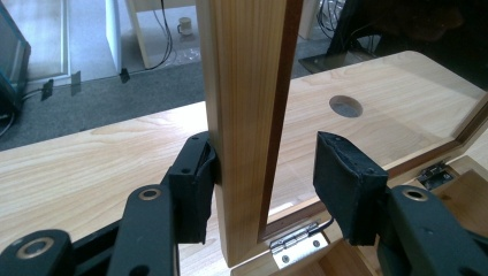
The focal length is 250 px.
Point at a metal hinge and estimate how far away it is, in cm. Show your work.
Position in the image: (295, 245)
Opposite edges: (292, 233), (304, 256)
Size in pixels = √((304 − 292)² + (256 − 233)²) = 26 px
True size ≈ 1.6 cm
Distance from the camera = focal length × true size ÷ size in pixels = 250 × 1.6 ÷ 26 = 15.4 cm
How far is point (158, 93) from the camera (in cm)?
137.4
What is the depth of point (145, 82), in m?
1.436
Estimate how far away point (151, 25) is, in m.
1.839
